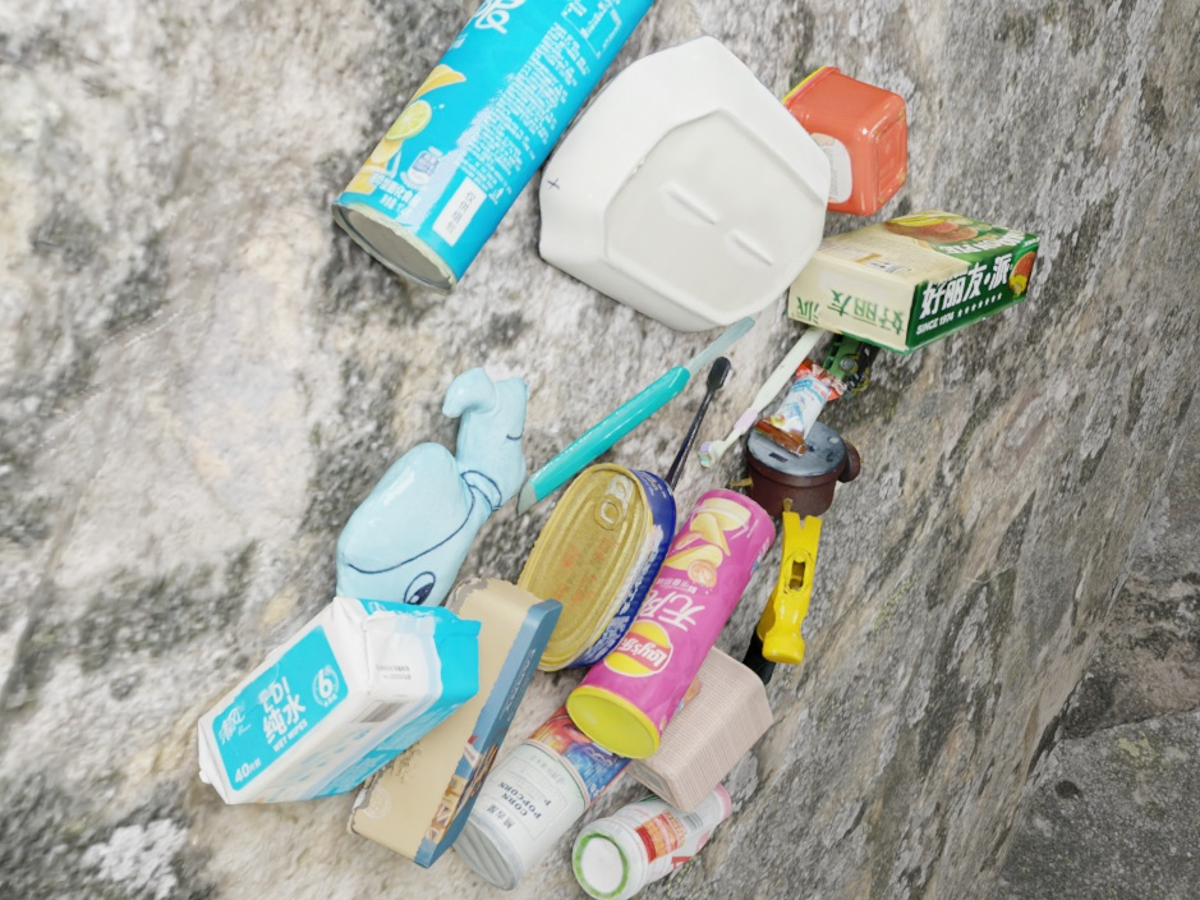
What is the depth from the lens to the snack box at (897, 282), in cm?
98.7
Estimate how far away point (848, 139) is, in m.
0.806
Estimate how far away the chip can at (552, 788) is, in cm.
86.7
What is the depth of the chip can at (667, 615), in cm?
87.0
